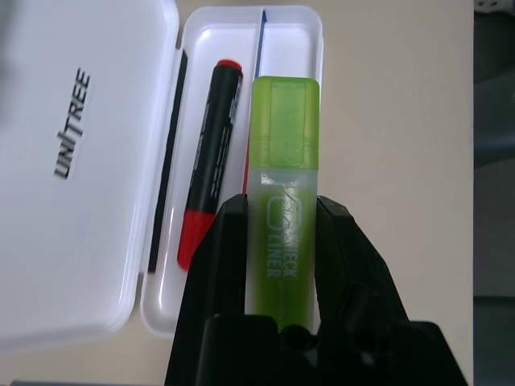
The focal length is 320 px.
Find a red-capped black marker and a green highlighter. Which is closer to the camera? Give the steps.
Red-capped black marker: at (226, 80), depth ~ 18.2 cm
Green highlighter: at (283, 157), depth ~ 10.6 cm
Compare the depths: 10.6 < 18.2
Closer: green highlighter
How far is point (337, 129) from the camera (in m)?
0.181
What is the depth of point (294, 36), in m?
0.192
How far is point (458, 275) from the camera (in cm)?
15.6
